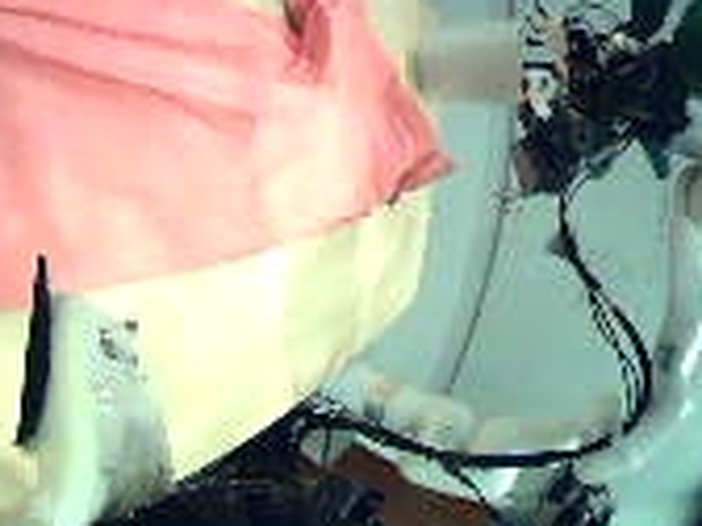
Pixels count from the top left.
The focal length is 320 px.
Q1. Length of the straight line joining point 486,290 and point 361,181 (cm)? Round it. Answer in a sentence.
A1. A string stretched from point 486,290 to point 361,181 would measure 109 cm.

Q2. Give me the range from the camera to point 482,260. Use cm. Round it. Tell me briefly.
A2. Along the camera's viewing axis, point 482,260 is 130 cm out.

Q3. Which one is more distant from the lens: point 173,181 or point 286,152? Answer in a sentence.
A3. Of point 173,181 and point 286,152, the more remote from the camera is point 286,152.

Q4. Can you tell how far point 223,156 is from the camera (cm)? Round it. Tell me briefly.
A4. The picture puts point 223,156 at a depth of 24 cm.

Q5. What is the distance between point 482,260 and point 64,223, measured point to point (cm)? Round it. Answer in a sentence.
A5. The segment joining point 482,260 and point 64,223 has a length of 134 cm.

Q6. Is point 486,290 in excess of 300 cm from the lens?
A6. No.

